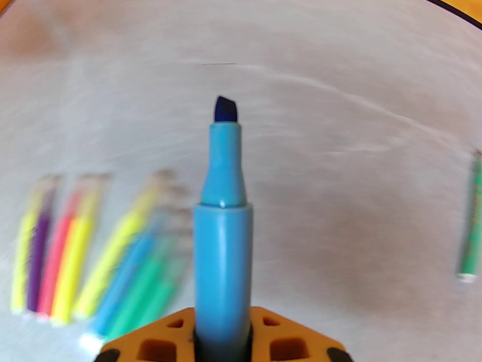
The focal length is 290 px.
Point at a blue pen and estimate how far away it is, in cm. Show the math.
Location: (223, 217)
Edges: (194, 233), (252, 233)
Apparent size = 252 − 194 = 58 px
Physical size ≈ 1.3 cm
Depth = focal length × physical size ÷ apparent size = 290 × 1.3 ÷ 58 = 6.5 cm
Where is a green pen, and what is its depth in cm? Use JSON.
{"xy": [143, 285], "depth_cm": 18.3}
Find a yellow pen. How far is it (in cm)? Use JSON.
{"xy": [132, 223], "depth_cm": 20.5}
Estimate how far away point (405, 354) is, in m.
0.143
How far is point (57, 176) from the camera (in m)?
0.240
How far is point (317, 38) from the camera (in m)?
0.253
